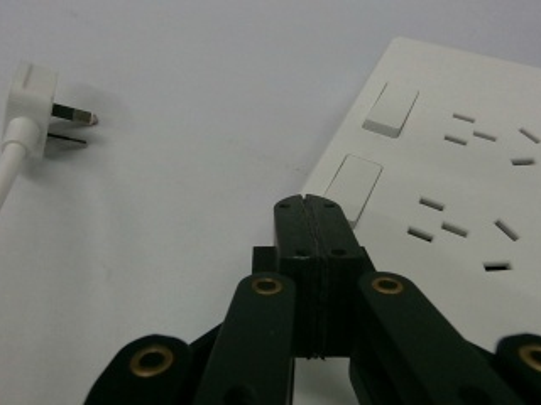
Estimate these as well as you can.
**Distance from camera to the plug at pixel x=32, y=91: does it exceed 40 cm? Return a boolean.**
False

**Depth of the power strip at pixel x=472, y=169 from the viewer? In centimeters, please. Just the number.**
12.7

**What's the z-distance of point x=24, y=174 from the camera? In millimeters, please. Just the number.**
175

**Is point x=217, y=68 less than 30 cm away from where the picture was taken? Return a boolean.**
True

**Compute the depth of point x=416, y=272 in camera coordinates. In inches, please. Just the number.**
4.3

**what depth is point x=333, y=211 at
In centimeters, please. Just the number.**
10.1

